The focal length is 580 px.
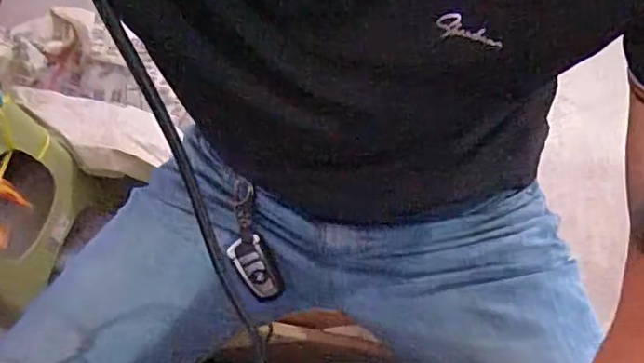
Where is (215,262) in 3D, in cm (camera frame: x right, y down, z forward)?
(-11.1, 8.4, 60.3)

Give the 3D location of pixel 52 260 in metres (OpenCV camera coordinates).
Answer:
(-0.485, 0.142, 1.044)

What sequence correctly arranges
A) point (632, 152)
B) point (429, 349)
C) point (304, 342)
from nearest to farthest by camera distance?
1. point (632, 152)
2. point (429, 349)
3. point (304, 342)

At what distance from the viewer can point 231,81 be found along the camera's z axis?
478 millimetres

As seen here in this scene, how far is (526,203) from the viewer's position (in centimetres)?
58.1

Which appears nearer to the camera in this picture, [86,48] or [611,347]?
[611,347]

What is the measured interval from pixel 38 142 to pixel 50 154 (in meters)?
0.033

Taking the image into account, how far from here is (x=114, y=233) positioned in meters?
0.623

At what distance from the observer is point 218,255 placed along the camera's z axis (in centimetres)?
59.8

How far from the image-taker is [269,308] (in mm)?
614

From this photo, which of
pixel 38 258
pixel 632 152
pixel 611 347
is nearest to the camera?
pixel 632 152

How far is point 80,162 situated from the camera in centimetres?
110.9

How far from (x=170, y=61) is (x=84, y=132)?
76.5 centimetres

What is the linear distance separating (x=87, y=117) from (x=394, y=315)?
85.9 centimetres

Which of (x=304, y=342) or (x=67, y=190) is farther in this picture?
(x=67, y=190)

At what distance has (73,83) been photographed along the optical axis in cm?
138.6

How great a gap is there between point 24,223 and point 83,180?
0.142 m

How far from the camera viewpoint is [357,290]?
0.579 metres

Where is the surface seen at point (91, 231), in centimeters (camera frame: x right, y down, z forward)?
(-44.5, 9.6, 112.2)

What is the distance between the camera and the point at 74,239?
1084 millimetres

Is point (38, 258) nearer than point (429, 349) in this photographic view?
No

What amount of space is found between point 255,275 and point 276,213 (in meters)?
0.075

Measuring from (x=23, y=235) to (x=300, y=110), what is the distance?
0.717m
